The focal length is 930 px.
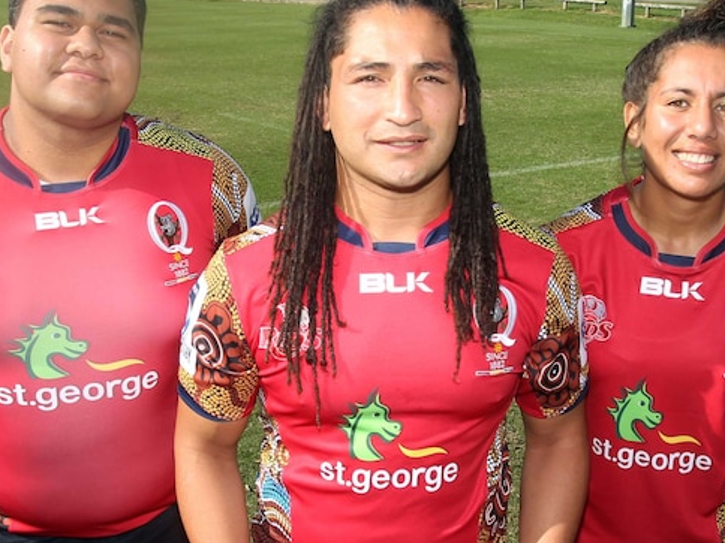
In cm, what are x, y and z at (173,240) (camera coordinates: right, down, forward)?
(-45, -8, 223)

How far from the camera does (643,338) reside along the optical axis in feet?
7.74

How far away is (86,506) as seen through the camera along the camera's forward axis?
2.21m

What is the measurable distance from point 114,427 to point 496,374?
92 centimetres

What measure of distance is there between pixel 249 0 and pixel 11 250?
50.1 m

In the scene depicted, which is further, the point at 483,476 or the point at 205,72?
the point at 205,72

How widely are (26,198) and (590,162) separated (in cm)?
886

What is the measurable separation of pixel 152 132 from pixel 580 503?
54.3 inches

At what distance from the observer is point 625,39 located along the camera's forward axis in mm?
24832

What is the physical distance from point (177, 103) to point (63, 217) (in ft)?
41.3

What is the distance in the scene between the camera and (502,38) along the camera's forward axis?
24.7 m

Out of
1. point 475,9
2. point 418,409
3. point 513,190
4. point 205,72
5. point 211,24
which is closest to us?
point 418,409

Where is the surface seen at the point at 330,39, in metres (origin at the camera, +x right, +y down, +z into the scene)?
(-0.07, -0.47, 1.87)

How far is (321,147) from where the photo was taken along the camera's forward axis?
6.38ft

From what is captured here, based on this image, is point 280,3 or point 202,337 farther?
point 280,3

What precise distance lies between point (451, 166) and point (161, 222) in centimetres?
73

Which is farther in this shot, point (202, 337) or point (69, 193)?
point (69, 193)

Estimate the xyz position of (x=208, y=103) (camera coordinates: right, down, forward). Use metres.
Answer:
(-2.36, -2.58, 14.26)

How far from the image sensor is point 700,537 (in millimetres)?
2363

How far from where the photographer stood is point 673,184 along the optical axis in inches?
92.5

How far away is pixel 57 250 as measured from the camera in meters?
2.15

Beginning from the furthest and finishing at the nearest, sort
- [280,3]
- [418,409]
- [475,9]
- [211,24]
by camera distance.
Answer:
[280,3] > [475,9] > [211,24] > [418,409]

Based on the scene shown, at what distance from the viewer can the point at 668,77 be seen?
2.43 metres
